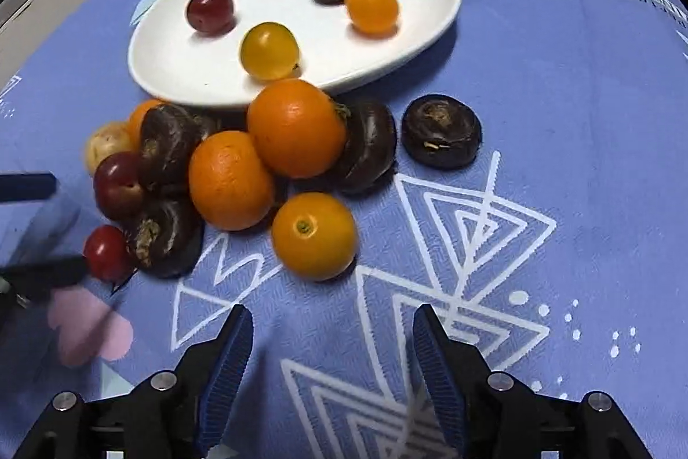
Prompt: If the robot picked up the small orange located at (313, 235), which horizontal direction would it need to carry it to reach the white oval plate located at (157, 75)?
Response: Left

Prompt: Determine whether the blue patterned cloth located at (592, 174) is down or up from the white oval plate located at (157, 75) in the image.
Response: Down

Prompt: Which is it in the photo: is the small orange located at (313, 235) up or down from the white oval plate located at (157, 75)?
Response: Down

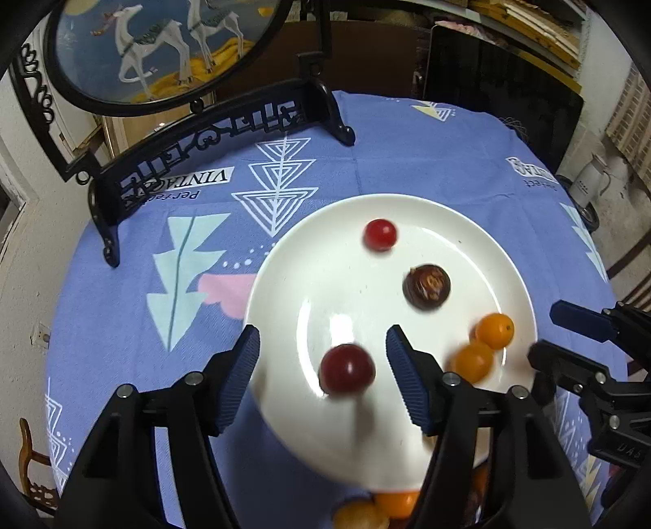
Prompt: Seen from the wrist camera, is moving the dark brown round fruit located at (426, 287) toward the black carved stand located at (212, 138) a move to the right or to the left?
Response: Left

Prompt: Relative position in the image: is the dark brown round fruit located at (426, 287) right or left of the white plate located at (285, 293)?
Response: Right

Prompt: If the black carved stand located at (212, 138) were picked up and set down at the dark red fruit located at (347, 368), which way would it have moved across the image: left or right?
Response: Right

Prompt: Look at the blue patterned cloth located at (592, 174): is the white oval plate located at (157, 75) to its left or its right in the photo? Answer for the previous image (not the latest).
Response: Left

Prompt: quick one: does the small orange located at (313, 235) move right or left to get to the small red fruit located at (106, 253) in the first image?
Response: Left

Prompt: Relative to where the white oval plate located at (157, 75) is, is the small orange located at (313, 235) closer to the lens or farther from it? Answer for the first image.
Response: Closer

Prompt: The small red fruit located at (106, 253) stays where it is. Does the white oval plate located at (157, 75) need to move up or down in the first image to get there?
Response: Down

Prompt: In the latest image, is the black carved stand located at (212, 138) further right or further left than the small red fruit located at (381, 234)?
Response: Left

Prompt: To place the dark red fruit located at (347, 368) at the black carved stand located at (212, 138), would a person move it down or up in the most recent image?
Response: Up

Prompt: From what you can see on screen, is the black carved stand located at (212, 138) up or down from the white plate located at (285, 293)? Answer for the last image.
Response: Up

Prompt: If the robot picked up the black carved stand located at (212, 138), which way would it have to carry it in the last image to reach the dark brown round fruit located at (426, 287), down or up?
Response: Down

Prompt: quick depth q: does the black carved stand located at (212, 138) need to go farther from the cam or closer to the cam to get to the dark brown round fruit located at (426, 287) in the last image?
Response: Closer

